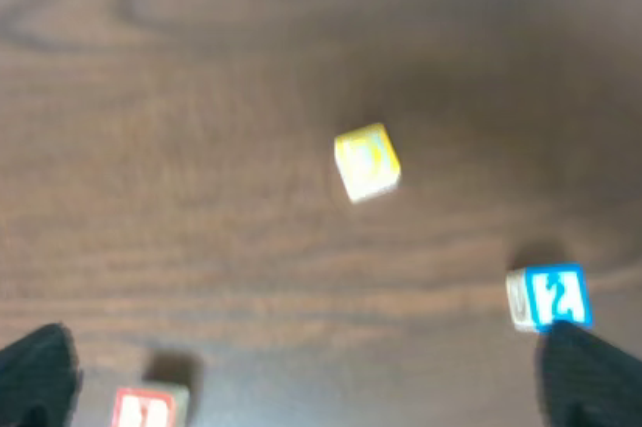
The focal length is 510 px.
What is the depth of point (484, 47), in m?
0.327
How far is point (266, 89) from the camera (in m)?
0.332
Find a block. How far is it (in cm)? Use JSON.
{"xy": [546, 288], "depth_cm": 25.8}
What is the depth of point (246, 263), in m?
0.303
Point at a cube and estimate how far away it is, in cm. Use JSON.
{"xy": [150, 410], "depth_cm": 25.7}
